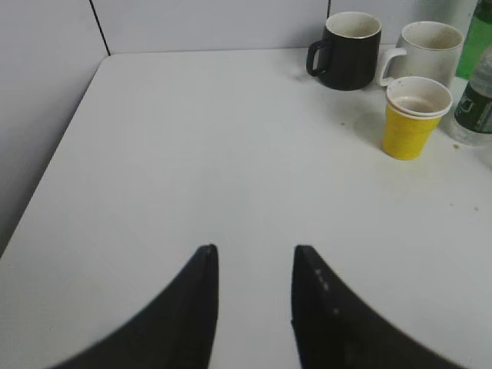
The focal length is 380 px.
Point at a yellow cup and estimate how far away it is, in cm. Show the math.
Position in the image: (419, 101)
Endpoints: (414, 158), (421, 77)
Span in pixels = √((421 − 414)² + (158 − 77)²) = 81 px
Physical span ≈ 9.9 cm
Depth = focal length × physical span ÷ span in pixels = 380 × 9.9 ÷ 81 = 46.4 cm
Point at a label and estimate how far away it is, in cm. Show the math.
Position in the image: (473, 111)
Endpoints: (470, 129), (485, 96)
Span in pixels = √((485 − 470)² + (129 − 96)²) = 36 px
Physical span ≈ 4.6 cm
Depth = focal length × physical span ÷ span in pixels = 380 × 4.6 ÷ 36 = 48.6 cm
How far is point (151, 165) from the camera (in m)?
0.490
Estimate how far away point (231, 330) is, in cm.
34.2
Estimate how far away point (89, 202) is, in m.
0.451
